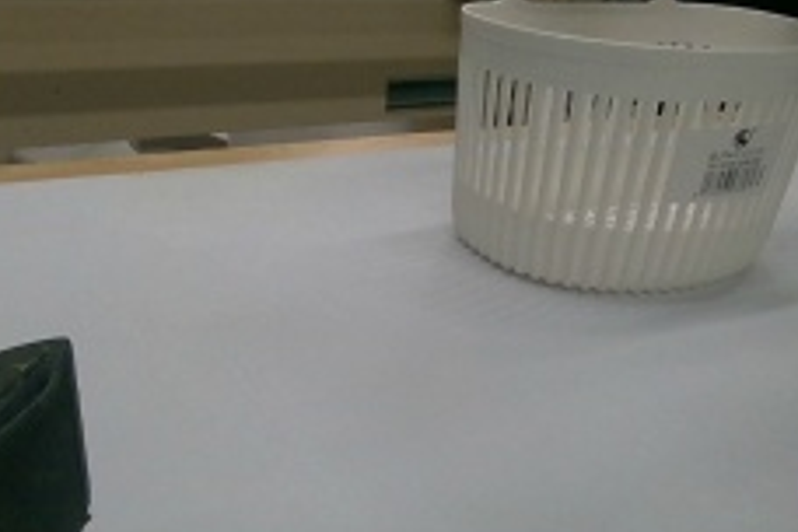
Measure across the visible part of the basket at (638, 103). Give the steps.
True size ~ 14.4 cm
Edges: (463, 49), (790, 173)
Apparent size = sqrt((790 - 463)**2 + (173 - 49)**2) = 350 px
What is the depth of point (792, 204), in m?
0.426
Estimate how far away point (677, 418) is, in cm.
24.6
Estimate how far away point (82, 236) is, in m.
0.349
